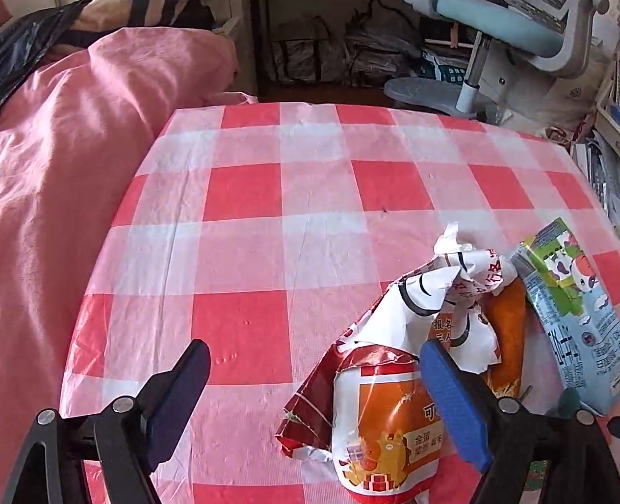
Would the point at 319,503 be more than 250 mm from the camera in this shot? no
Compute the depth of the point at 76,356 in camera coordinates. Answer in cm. I'd estimate 13.5 cm.
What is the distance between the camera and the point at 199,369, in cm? It's 9.6 cm away.
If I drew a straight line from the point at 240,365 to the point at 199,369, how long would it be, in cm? Best guess: 5.3 cm.
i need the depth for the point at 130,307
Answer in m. Its depth is about 0.157 m.
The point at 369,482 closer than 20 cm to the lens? yes
